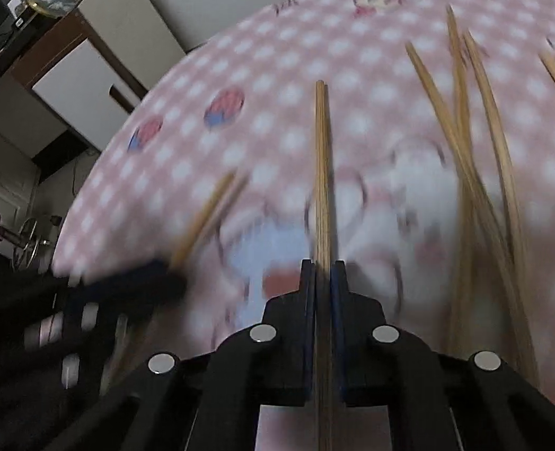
Give me the depth of the spot at pixel (x=51, y=74). I need it in centimeters. Round it.
69 cm
Along the viewing direction, how far away is the spot at pixel (x=317, y=407), in centimeters? Round it.
11 cm
Okay, how far behind the spot at pixel (x=407, y=28) does the spot at pixel (x=102, y=63) sit, in centimeters? Round it.
56 cm
nearer the camera? the spot at pixel (x=309, y=434) or the spot at pixel (x=364, y=30)
the spot at pixel (x=309, y=434)
What's the distance to the spot at pixel (x=553, y=353) from the camera position, in centimeters? Round it.
8 cm
Measure the spot at pixel (x=51, y=74) to the spot at pixel (x=553, y=353), straight line. I need it in centimeters. Round it.
107 cm
